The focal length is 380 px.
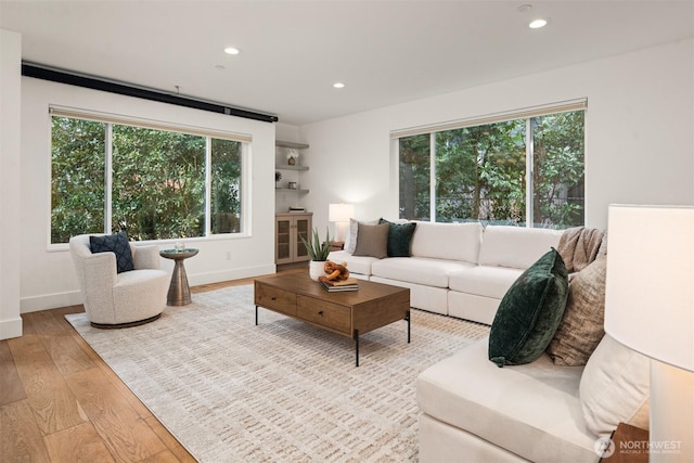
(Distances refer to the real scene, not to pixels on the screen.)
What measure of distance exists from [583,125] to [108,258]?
473cm

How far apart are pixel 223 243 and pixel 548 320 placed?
4.85 meters

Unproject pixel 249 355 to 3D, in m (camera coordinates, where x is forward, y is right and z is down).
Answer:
(2.82, -0.72, 0.91)

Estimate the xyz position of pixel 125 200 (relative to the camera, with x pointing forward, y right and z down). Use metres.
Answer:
(4.71, -2.73, -0.39)

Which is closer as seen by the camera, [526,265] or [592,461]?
[592,461]

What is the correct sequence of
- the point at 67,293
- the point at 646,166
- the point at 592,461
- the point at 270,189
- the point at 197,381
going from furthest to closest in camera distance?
the point at 270,189, the point at 67,293, the point at 646,166, the point at 197,381, the point at 592,461

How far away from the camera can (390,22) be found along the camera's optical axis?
299 centimetres

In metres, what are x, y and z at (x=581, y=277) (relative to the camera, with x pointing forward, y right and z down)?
(1.57, 0.96, 0.19)

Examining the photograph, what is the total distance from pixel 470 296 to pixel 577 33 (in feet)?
7.92

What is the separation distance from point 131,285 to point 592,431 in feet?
11.4

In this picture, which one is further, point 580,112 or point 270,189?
point 270,189

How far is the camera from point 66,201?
4258 mm

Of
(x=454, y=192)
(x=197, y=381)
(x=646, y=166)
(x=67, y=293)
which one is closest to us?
(x=197, y=381)

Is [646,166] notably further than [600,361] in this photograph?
Yes

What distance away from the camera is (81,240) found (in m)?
3.56

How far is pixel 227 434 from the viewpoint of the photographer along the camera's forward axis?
6.14 feet

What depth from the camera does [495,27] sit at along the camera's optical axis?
306 cm

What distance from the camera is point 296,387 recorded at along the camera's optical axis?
2330 millimetres

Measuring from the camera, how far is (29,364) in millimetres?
2660

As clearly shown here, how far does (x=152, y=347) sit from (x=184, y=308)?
3.62ft

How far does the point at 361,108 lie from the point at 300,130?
1671 millimetres

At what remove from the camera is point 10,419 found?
1.98 m

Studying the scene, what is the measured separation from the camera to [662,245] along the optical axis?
0.65 meters
